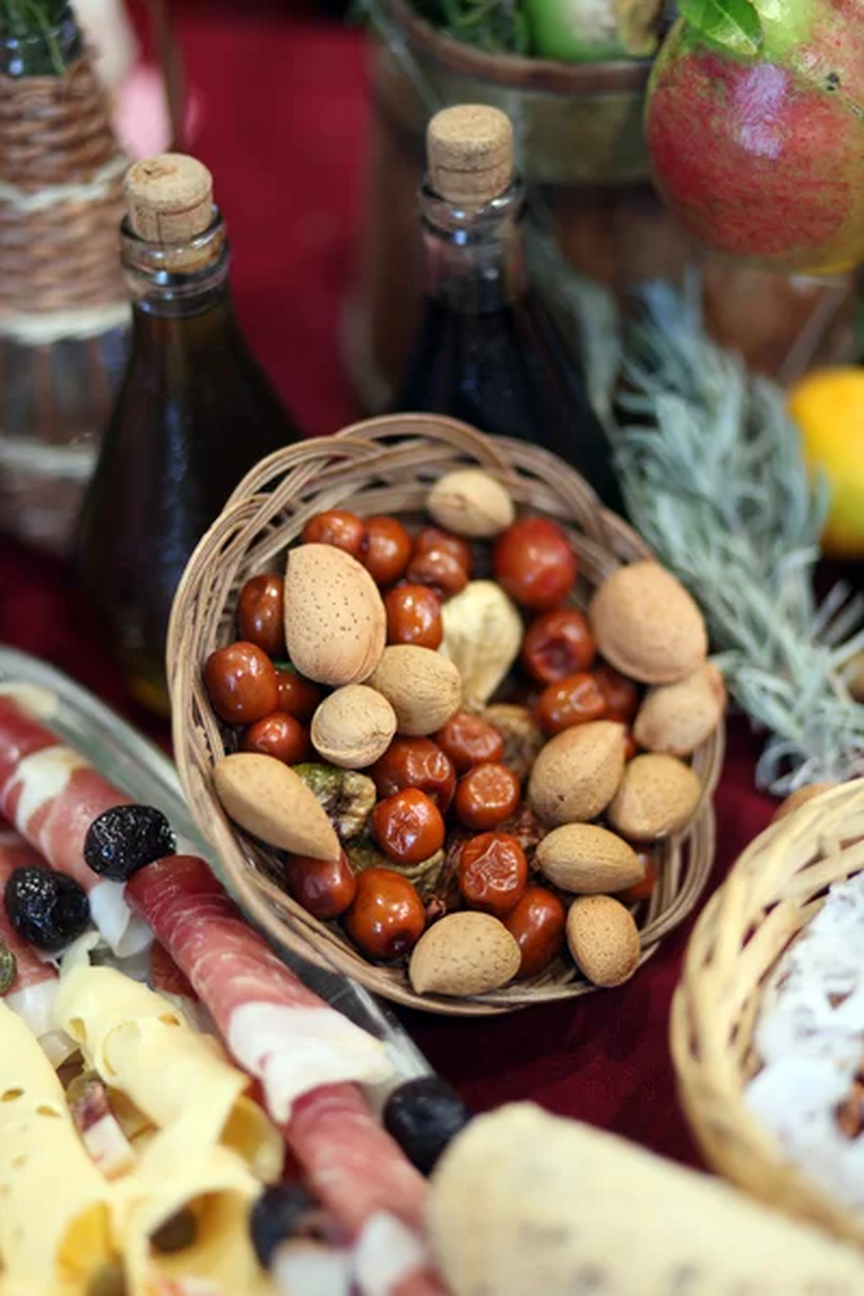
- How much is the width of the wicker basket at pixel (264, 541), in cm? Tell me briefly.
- About 16.5 cm.
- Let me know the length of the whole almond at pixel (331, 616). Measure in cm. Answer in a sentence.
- I'd guess 3.8 cm.
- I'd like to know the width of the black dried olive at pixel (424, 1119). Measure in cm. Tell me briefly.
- Something like 2.0 cm.
